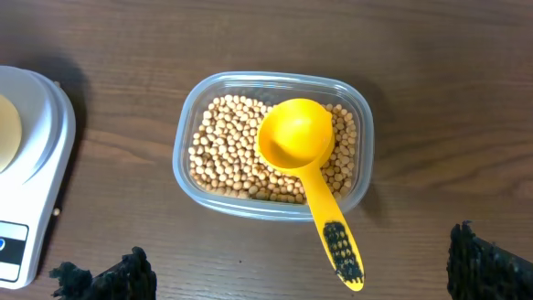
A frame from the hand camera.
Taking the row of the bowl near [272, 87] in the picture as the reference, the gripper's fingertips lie below it.
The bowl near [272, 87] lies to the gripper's left.
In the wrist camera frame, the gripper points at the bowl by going up.
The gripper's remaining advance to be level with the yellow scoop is 18cm.
